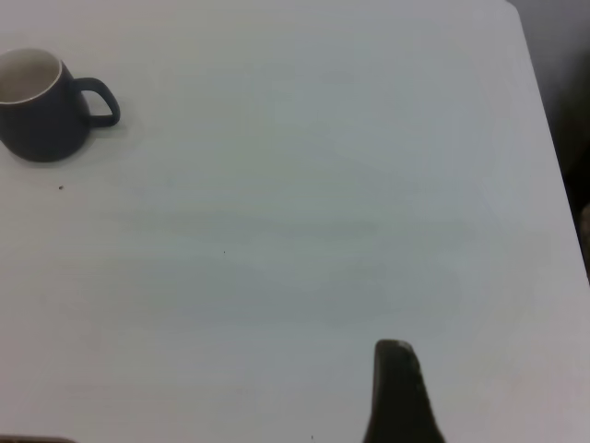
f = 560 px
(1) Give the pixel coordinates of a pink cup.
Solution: I can't find the pink cup in this picture.
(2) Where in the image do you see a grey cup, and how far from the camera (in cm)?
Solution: (41, 111), 53.1 cm
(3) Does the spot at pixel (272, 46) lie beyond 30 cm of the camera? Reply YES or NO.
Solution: YES
